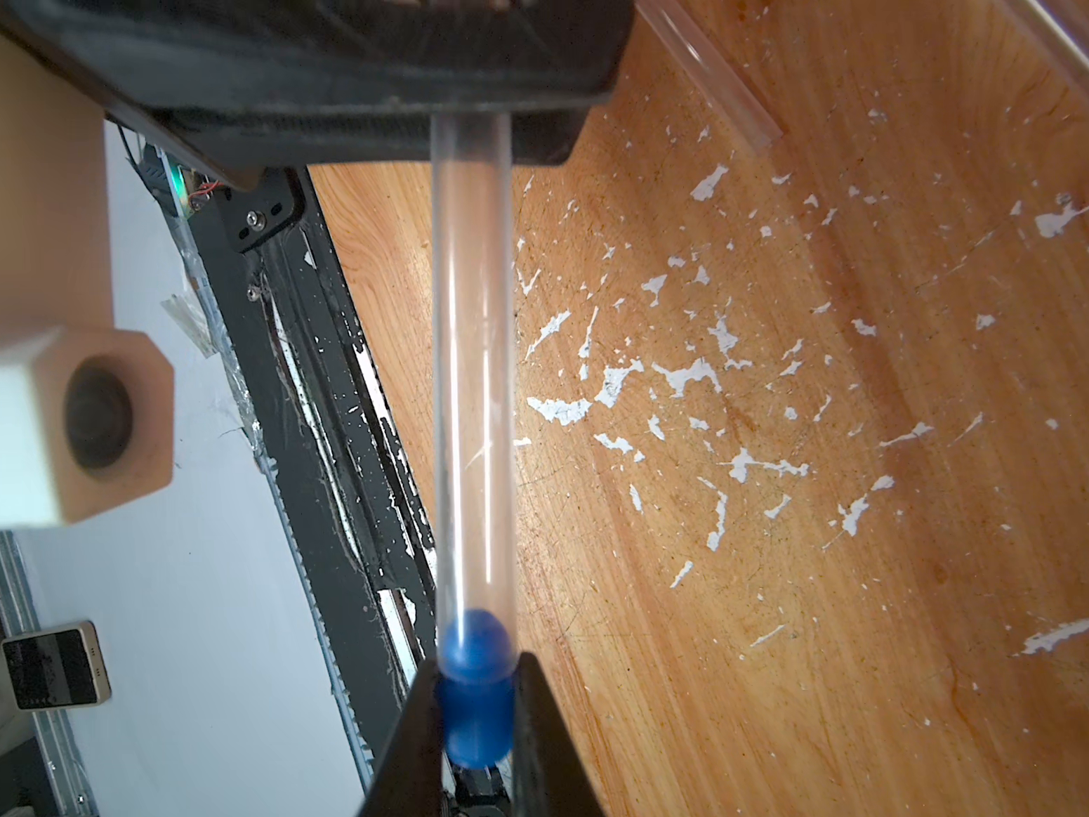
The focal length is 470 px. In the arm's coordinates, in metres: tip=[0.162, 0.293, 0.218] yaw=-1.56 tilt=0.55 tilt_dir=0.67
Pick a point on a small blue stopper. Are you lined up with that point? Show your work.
Small blue stopper: at (477, 719)
Where the gripper would land: (482, 680)
Error right in the picture ~ 0.004 m
Error up in the picture ~ 0.002 m
Picture right, in the arm's axes = (cos(yaw), sin(yaw)) = (cos(-1.56), sin(-1.56)) = (0.011, -1.000)
Picture up, in the arm's axes = (-sin(yaw), cos(yaw)) = (1.000, 0.011)
Move = error right * picture right + error up * picture up = 0.004 * (0.011, -1.000) + 0.002 * (1.000, 0.011) = (0.002, -0.004) m
Target = tip + move = (0.162, 0.293) + (0.002, -0.004) = (0.164, 0.289) m
Distance to move = sqrt(0.002**2 + (-0.004)**2) = 0.004 m
Lined up (within 0.02 m)? 0.004 < 0.02, so yes
